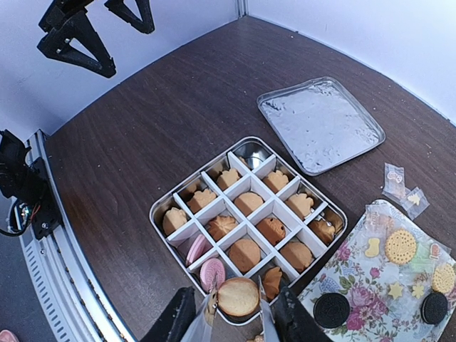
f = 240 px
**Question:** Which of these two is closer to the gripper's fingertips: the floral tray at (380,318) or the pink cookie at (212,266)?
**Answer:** pink cookie

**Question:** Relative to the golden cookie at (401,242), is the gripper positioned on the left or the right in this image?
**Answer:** left

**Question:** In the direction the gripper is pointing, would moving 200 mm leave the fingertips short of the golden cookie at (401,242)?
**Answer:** No.

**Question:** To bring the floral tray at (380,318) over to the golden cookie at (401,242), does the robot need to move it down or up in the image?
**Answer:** up

